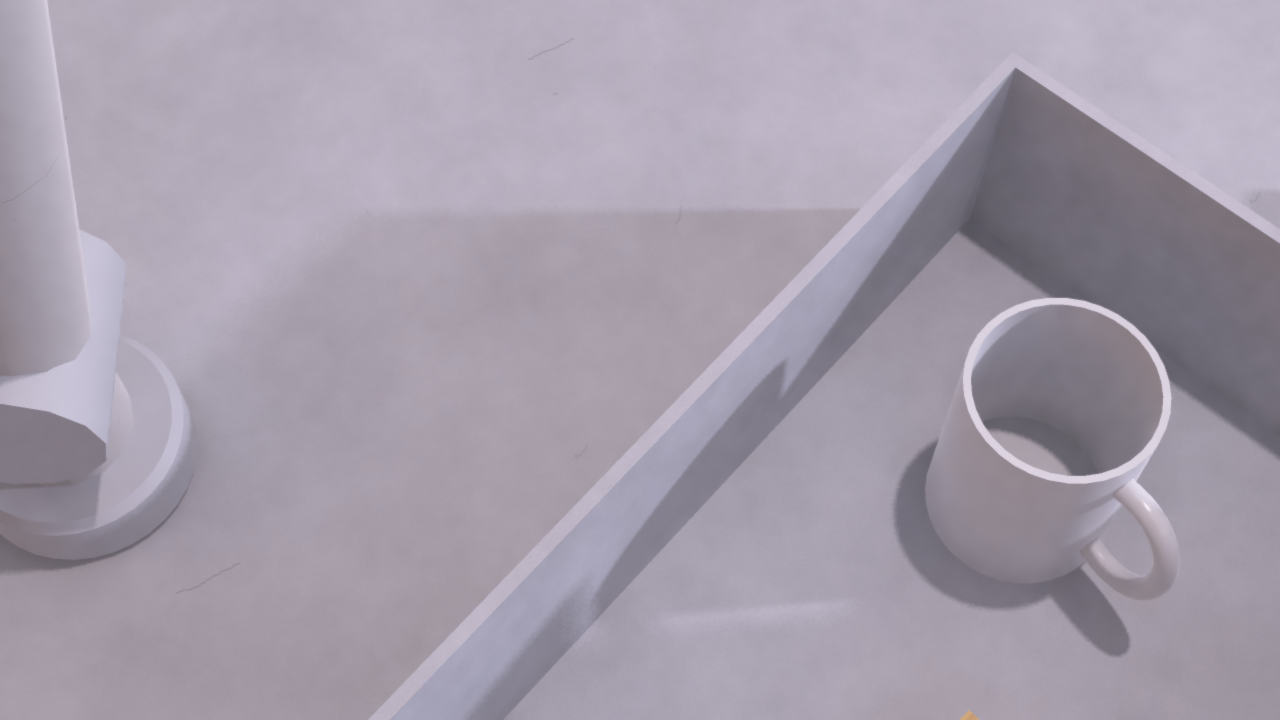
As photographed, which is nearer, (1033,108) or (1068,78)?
(1033,108)

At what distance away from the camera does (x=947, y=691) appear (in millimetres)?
764

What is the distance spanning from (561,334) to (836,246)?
16.5cm

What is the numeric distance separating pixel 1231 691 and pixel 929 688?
0.122 meters

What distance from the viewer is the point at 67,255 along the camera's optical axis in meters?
0.641

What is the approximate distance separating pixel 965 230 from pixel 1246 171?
139 millimetres

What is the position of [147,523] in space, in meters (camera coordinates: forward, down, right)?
(0.786, 0.068, -0.206)

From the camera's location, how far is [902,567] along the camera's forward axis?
788 millimetres

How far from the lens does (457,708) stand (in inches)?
27.38

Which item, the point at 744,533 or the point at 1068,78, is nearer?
the point at 744,533

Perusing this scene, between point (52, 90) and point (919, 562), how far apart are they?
404 mm

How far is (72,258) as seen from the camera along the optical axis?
648mm

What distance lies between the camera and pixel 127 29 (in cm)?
91.8

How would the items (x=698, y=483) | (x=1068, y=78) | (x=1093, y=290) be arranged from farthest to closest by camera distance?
(x=1068, y=78), (x=1093, y=290), (x=698, y=483)

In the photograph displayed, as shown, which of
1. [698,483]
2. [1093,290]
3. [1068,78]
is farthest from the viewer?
[1068,78]

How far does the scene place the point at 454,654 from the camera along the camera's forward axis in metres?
0.651

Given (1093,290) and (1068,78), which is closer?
(1093,290)

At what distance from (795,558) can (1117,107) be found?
0.282 meters

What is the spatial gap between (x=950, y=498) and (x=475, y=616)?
21.4 cm

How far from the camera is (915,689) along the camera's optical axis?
76.4cm

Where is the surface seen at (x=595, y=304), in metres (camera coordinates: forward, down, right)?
(0.848, -0.025, -0.020)

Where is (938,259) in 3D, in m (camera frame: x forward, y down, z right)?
(0.856, -0.046, 0.136)

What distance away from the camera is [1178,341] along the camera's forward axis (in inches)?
32.24
